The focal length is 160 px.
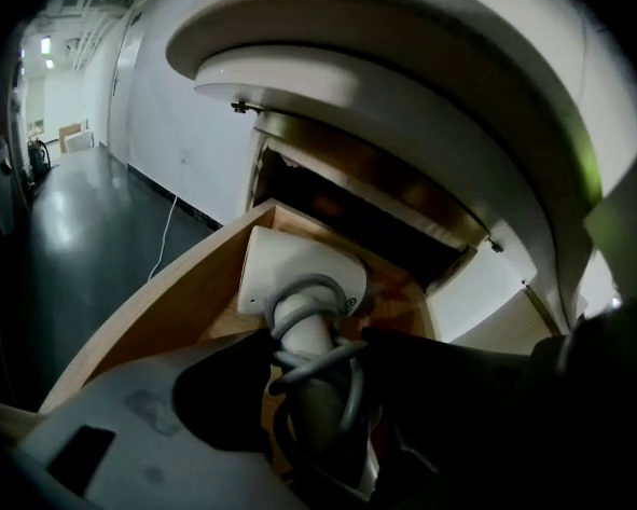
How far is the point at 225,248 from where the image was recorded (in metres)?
0.124

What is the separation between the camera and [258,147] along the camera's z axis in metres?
0.137

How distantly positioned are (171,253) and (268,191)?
2.692 ft

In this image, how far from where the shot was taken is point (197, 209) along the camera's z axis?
867 mm

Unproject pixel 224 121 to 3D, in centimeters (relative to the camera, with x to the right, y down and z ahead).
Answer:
(-43.8, -62.9, 56.2)

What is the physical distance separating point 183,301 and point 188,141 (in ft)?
3.622

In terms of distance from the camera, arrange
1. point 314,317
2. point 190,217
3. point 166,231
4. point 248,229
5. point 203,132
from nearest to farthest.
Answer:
point 314,317, point 248,229, point 203,132, point 166,231, point 190,217

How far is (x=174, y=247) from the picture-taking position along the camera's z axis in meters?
0.682

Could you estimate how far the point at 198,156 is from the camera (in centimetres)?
69.3

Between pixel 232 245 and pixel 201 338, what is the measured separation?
10.1cm

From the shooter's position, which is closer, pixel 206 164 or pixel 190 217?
pixel 206 164

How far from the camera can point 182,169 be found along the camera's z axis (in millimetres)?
762

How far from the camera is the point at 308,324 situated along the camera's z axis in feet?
0.306

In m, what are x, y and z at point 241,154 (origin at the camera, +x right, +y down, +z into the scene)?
(-0.353, -0.466, 0.636)

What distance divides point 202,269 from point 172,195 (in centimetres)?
130.4

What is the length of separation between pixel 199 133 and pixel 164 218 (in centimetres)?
56.8

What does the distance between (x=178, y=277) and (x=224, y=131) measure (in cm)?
86.5

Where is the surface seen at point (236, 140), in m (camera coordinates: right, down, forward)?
(-0.375, -0.527, 0.603)

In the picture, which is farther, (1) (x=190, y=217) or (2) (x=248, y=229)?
(1) (x=190, y=217)

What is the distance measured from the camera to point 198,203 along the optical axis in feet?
2.782

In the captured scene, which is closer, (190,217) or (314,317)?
(314,317)

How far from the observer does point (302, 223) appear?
19.6cm

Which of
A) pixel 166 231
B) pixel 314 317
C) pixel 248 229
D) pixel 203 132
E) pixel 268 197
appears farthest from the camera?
pixel 166 231
